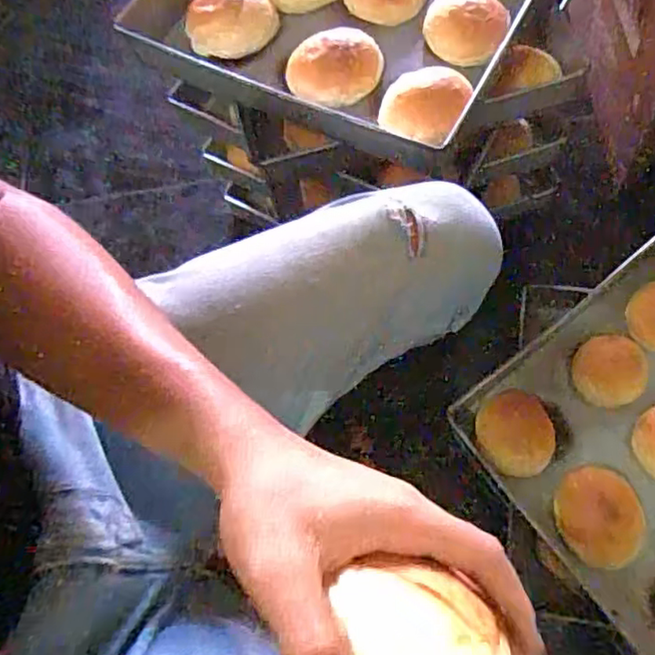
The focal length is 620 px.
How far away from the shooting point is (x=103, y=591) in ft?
1.419

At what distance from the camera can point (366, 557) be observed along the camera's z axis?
0.958 feet

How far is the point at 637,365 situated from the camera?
2.405 ft

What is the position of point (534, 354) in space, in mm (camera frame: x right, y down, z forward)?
(274, 32, 790)

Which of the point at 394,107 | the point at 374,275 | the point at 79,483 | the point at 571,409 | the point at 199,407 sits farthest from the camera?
the point at 571,409

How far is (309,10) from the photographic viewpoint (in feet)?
2.417

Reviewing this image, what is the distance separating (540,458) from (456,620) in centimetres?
52.1

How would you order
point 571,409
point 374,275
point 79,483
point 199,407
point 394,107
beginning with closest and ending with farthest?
point 199,407 < point 79,483 < point 374,275 < point 394,107 < point 571,409

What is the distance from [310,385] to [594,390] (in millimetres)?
418

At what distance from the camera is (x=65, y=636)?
41.6cm

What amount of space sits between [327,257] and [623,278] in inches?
21.27

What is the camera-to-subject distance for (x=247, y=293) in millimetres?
499

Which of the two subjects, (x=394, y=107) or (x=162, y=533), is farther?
(x=394, y=107)

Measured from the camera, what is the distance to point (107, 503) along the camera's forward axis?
44.4cm

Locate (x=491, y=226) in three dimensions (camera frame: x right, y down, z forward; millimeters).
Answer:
(150, -93, 537)

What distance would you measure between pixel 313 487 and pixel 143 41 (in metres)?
0.591

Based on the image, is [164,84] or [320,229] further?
[164,84]

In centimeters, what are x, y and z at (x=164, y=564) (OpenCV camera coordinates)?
(-10.8, 16.0, 48.2)

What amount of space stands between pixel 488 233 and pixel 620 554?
0.417 meters

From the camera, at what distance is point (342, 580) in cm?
28.4

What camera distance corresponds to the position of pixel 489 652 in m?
0.263

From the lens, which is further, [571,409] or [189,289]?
[571,409]

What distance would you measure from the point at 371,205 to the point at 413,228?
4.3 centimetres
